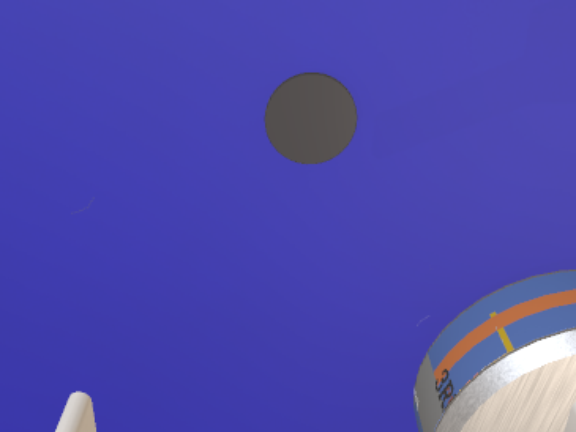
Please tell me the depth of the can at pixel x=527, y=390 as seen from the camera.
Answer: approximately 169mm
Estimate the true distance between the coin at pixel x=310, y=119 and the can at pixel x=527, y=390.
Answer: approximately 87mm
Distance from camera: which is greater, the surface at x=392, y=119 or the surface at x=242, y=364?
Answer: the surface at x=242, y=364
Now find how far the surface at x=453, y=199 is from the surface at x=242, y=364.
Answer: approximately 81mm
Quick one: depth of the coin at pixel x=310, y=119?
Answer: approximately 174mm
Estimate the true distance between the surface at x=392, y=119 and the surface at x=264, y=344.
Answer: approximately 77mm
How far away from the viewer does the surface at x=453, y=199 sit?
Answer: approximately 185mm
